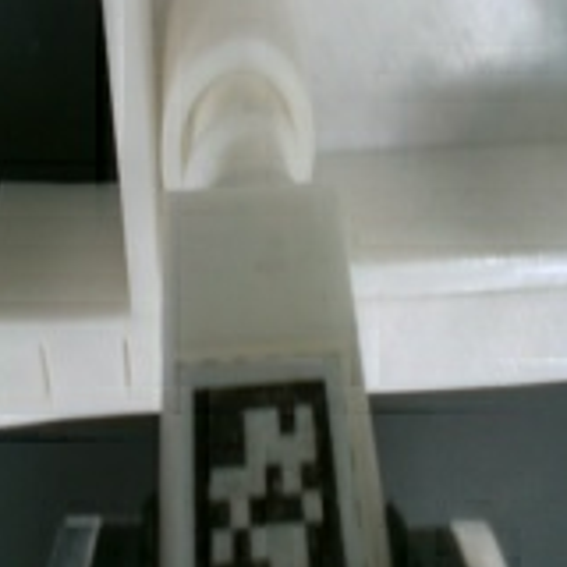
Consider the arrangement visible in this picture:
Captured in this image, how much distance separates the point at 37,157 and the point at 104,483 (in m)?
0.084

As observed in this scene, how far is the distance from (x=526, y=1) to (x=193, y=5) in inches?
3.29

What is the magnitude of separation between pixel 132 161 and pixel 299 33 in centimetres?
4.4

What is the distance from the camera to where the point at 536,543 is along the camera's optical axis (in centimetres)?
26.2

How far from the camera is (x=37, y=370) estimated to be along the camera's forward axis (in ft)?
0.443

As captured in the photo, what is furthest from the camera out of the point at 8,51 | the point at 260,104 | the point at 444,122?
the point at 444,122

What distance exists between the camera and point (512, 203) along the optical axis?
150 mm

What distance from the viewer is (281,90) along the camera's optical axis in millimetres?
98

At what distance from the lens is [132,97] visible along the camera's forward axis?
0.110 meters

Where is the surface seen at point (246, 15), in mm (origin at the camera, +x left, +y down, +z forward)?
(7, -29, 107)

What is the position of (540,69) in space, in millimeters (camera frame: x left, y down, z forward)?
(-67, -32, 152)

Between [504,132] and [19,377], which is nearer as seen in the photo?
[19,377]

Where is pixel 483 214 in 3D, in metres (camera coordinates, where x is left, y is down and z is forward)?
(-0.051, -0.010, 0.147)

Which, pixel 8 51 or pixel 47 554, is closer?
pixel 8 51

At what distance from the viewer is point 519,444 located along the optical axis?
229 mm

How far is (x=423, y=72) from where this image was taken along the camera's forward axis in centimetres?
14.8

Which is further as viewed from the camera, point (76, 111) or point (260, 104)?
point (76, 111)

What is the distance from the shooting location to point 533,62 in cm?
15.1

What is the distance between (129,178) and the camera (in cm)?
11.7

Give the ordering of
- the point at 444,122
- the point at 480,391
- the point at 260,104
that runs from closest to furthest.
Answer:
the point at 260,104
the point at 444,122
the point at 480,391

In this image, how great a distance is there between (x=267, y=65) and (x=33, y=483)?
14.8 centimetres

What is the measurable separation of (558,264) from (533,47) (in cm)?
3.2

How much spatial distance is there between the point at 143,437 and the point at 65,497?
3.6cm
